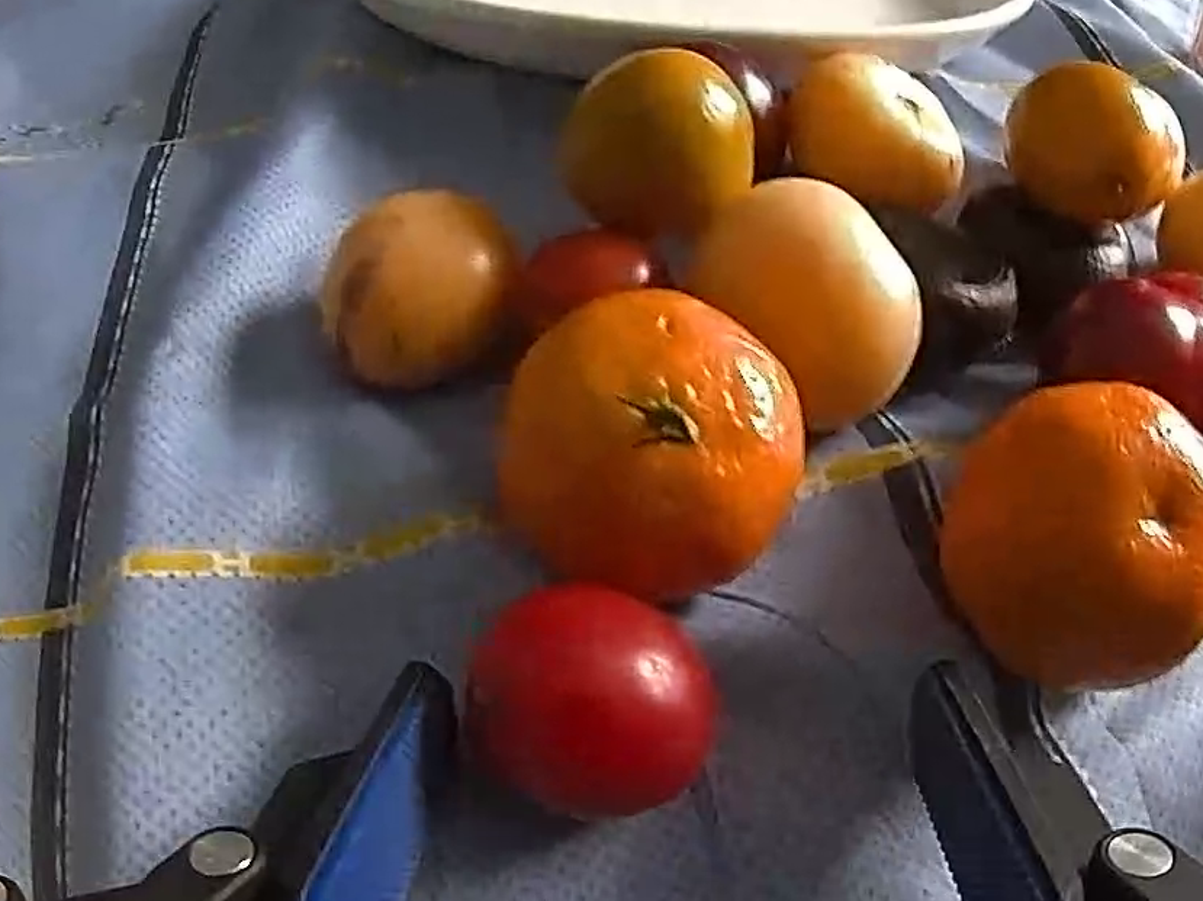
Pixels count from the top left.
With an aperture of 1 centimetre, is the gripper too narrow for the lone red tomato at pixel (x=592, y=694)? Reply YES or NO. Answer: YES
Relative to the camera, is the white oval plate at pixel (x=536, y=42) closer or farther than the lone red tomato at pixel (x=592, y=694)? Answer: Farther
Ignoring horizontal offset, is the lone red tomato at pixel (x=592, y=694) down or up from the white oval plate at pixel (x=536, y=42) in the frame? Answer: Down
